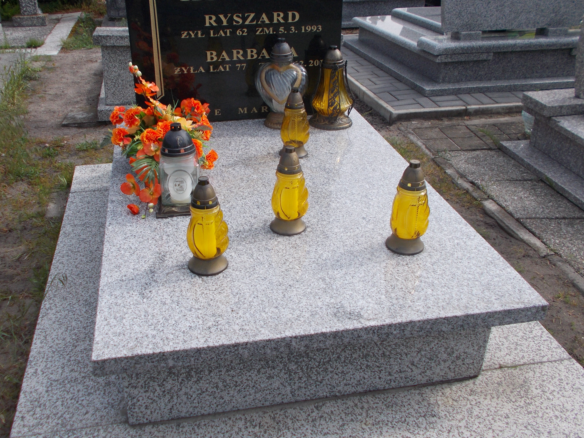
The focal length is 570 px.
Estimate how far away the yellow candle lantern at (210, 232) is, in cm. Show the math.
Edge pixels: (206, 176), (206, 276)
Physical span ≈ 25.6 cm
Apparent span = 276 − 176 = 100 px
Depth = focal length × physical span ÷ apparent span = 570 × 25.6 ÷ 100 = 145.9 cm
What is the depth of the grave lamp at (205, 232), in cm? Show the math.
Edge pixels: (203, 176), (209, 275)
Physical span ≈ 25.8 cm
Apparent span = √((209 − 203)² + (275 − 176)²) = 99 px
Depth = focal length × physical span ÷ apparent span = 570 × 25.8 ÷ 99 = 148.5 cm
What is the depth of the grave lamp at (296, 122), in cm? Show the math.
Edge pixels: (297, 87), (297, 154)
Physical span ≈ 24.8 cm
Apparent span = 154 − 87 = 67 px
Depth = focal length × physical span ÷ apparent span = 570 × 24.8 ÷ 67 = 211.0 cm
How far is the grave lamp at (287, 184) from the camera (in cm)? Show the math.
Edge pixels: (291, 145), (287, 235)
Physical span ≈ 25.9 cm
Apparent span = √((291 − 287)² + (235 − 145)²) = 90 px
Depth = focal length × physical span ÷ apparent span = 570 × 25.9 ÷ 90 = 164.0 cm
